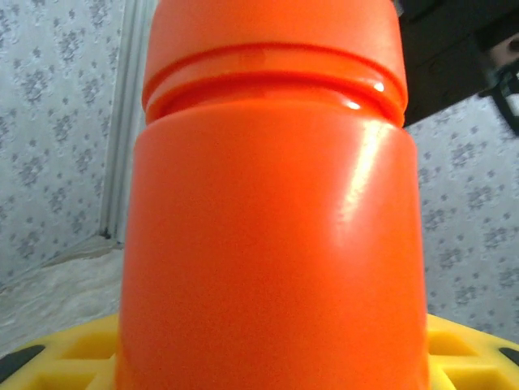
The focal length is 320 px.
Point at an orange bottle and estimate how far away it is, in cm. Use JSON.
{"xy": [274, 272], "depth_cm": 4.6}
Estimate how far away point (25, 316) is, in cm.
43.5
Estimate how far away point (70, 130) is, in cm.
54.7
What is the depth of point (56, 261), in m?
0.562
